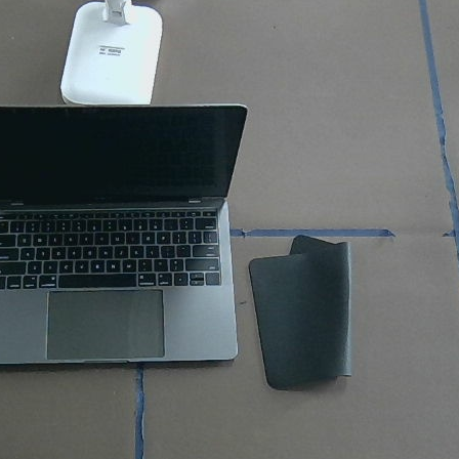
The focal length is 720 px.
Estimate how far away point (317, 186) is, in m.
0.93
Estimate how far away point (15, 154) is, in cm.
91.3
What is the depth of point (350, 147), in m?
0.94
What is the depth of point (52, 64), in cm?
98.4
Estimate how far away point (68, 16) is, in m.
1.01
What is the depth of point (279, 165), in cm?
93.5
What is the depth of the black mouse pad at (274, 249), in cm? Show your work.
Edge pixels: (249, 262), (298, 236)
Physical size: about 7.2 cm
Apparent size = sqrt((298 - 249)^2 + (262 - 236)^2) = 55 px
Depth = focal length * physical size / apparent size = 720 * 7.2 / 55 = 94.3 cm
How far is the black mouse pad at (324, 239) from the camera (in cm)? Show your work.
Edge pixels: (298, 236), (350, 242)
Physical size: about 6.4 cm
Apparent size = sqrt((350 - 298)^2 + (242 - 236)^2) = 52 px
Depth = focal length * physical size / apparent size = 720 * 6.4 / 52 = 88.6 cm
